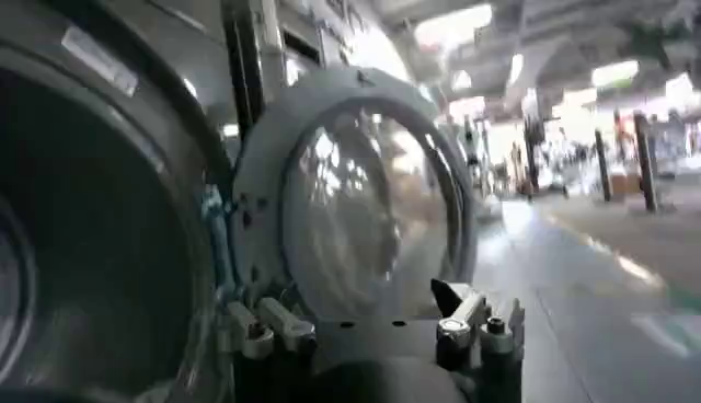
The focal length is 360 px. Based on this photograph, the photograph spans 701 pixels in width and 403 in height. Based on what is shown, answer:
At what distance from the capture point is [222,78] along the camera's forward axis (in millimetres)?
597
